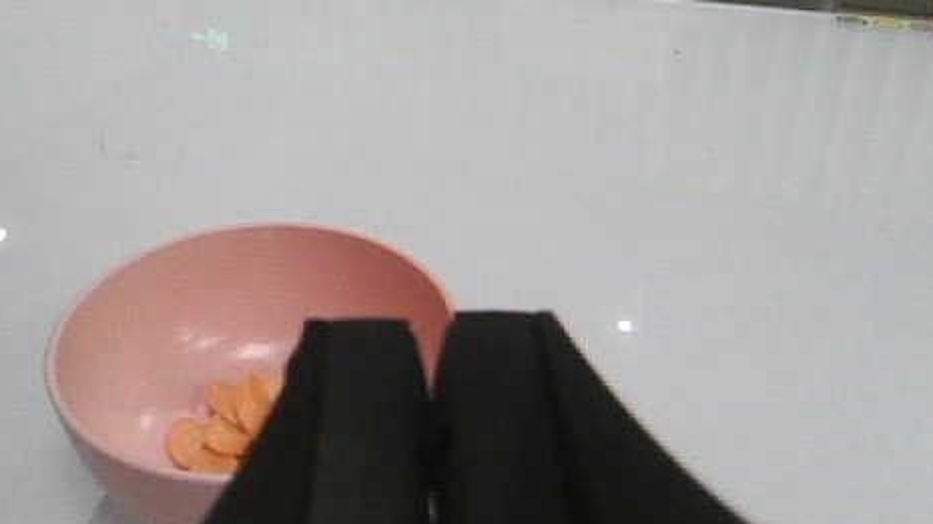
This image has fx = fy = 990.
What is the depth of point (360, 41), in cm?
74.9
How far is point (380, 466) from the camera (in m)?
0.085
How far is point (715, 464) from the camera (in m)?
0.362
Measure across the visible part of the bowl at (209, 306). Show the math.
True span: about 13.2 cm
Opposite edges: (77, 449), (388, 247)
Span in pixels = sqrt((388 - 77)^2 + (449 - 247)^2) = 371 px
